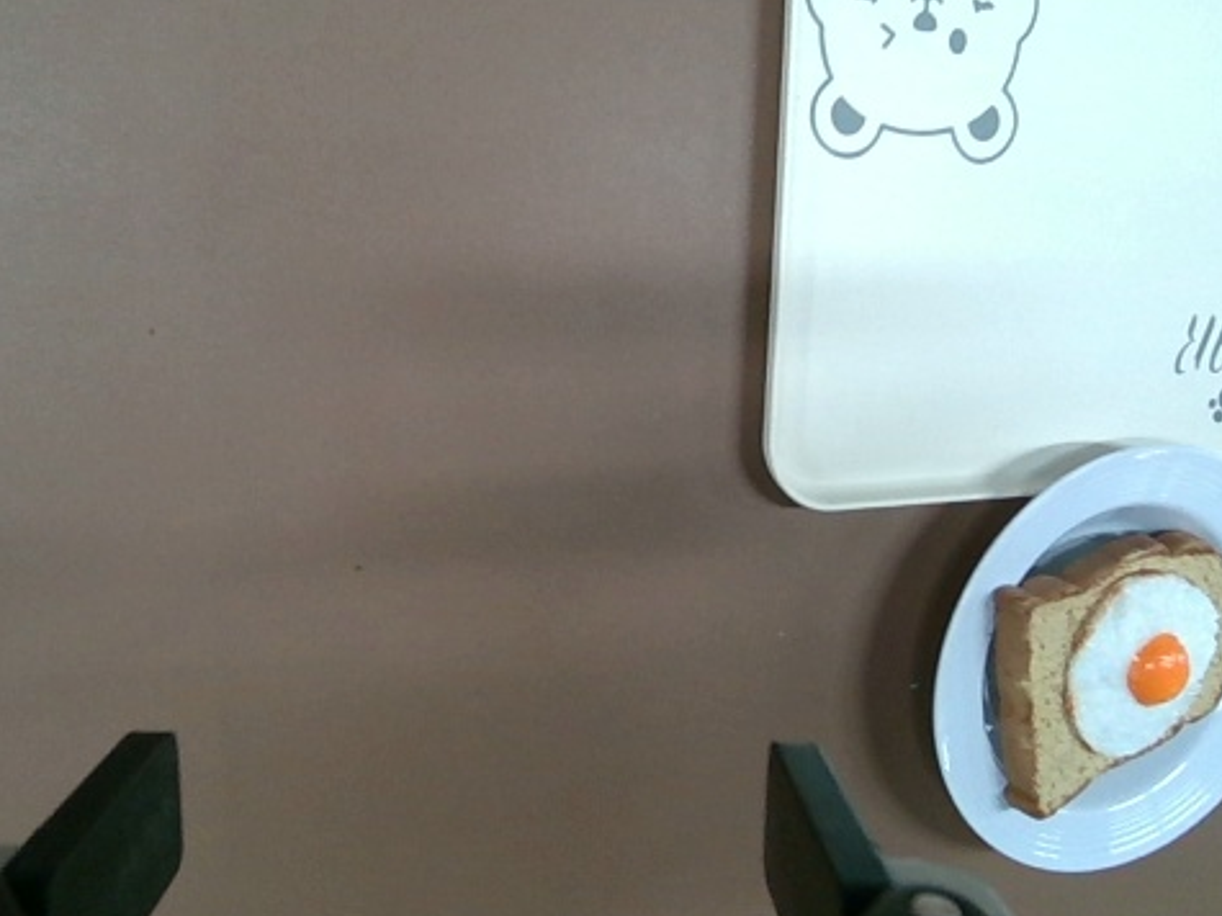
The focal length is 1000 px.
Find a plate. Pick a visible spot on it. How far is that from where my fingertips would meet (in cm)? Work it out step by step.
Where the fingertips would meet: at (476, 792), depth ≈ 16.4 cm
Plate: at (1156, 796), depth ≈ 51.3 cm
Forward = object depth - fingertip depth = 51.3 - 16.4 = 34.9 cm
Right of the fingertips ≈ 33.1 cm
Down from the fingertips ≈ 13.6 cm
Distance = sqrt(forward^2 + right^2 + down^2) = sqrt(34.9^2 + 33.1^2 + 13.6^2) = 50.0 cm
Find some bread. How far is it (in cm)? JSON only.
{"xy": [1048, 621], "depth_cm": 44.9}
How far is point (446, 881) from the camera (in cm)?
44.1
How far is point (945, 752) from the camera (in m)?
0.46
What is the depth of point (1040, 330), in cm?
47.4
